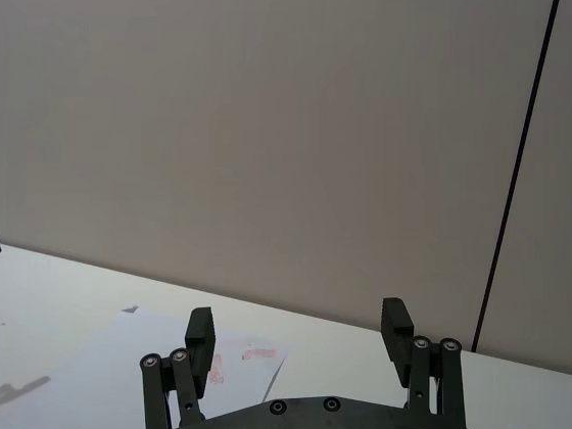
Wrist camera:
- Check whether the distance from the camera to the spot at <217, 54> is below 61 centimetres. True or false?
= True
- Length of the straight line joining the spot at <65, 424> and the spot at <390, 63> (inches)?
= 16.6
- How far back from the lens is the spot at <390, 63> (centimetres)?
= 35.8
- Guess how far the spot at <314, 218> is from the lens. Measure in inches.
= 17.5
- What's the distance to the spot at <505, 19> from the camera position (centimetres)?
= 31.7
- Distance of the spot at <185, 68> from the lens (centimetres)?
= 42.6
